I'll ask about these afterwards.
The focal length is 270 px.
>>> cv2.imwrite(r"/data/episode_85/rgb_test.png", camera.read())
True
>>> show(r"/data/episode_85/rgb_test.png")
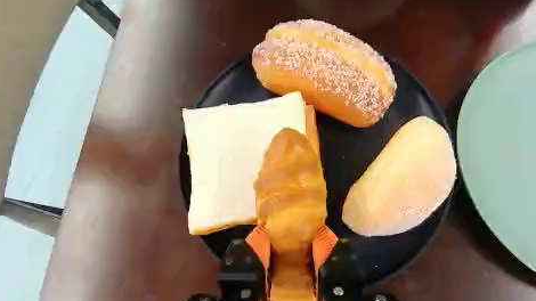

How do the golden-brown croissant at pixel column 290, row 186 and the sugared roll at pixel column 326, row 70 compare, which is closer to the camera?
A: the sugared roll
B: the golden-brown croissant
B
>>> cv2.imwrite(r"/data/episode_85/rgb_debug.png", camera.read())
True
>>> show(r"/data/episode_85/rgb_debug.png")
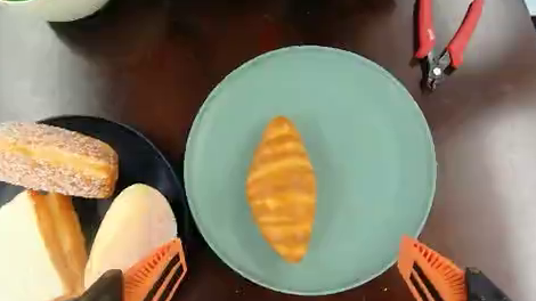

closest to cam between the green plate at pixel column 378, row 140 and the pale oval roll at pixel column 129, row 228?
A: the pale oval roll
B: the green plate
A
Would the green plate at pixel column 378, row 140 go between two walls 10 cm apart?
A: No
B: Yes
A
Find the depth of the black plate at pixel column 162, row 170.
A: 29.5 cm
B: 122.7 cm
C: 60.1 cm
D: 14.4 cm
A
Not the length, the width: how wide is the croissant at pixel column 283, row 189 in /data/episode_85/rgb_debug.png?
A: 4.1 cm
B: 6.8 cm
B
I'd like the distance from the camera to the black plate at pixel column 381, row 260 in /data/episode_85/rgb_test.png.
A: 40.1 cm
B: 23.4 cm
B
